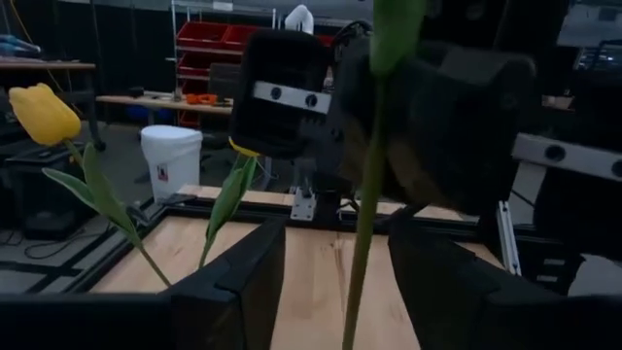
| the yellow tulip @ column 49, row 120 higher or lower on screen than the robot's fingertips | higher |
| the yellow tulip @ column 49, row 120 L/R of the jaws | left |
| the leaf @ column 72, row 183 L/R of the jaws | left |
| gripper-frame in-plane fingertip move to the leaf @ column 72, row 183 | left: 23 cm / down: 4 cm |
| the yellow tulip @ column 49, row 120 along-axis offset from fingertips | 15 cm |
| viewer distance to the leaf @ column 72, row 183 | 28 cm |
